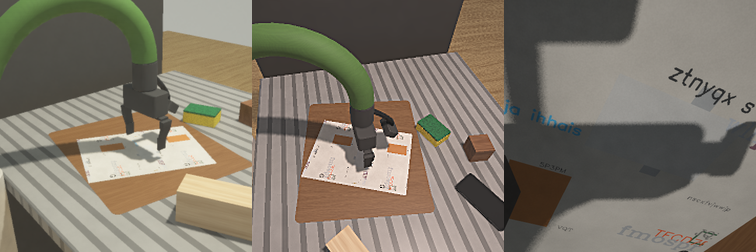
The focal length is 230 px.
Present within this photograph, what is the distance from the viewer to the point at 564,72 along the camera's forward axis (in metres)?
0.091

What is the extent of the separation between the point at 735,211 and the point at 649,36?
13.1 cm

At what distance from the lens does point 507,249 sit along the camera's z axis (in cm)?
17.8

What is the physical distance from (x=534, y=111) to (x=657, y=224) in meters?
0.116

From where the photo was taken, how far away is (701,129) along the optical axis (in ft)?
0.365

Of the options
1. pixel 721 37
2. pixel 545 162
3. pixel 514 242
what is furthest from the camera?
pixel 514 242

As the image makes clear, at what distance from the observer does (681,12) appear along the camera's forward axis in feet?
0.261

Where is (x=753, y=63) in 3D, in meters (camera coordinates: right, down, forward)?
(0.048, -0.025, 0.092)

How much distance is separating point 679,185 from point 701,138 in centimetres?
3.7

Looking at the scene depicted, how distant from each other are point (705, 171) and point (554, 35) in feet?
0.339

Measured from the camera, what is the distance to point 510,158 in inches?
4.66

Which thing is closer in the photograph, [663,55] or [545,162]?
[663,55]

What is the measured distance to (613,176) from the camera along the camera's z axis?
13.0 centimetres

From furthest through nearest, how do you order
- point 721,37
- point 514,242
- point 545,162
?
point 514,242 → point 545,162 → point 721,37

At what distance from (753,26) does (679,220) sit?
127 mm

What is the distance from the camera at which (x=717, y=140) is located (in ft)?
0.381

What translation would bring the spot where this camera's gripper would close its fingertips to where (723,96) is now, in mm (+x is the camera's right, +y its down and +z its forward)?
(33, -32, 10)

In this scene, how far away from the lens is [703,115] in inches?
4.19

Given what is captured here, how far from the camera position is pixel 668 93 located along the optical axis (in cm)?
9.9

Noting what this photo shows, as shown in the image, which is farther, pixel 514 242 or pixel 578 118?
pixel 514 242

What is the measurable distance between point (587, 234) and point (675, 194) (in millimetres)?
75

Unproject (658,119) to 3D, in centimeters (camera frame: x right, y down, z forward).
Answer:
(1.3, -0.3, 10.7)

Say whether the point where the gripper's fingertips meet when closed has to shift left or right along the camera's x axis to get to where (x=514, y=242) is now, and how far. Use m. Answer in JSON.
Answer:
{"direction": "left", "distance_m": 0.097}

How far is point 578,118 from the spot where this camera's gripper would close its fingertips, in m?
0.041

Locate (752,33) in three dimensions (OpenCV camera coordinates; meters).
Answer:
(0.044, -0.033, 0.085)
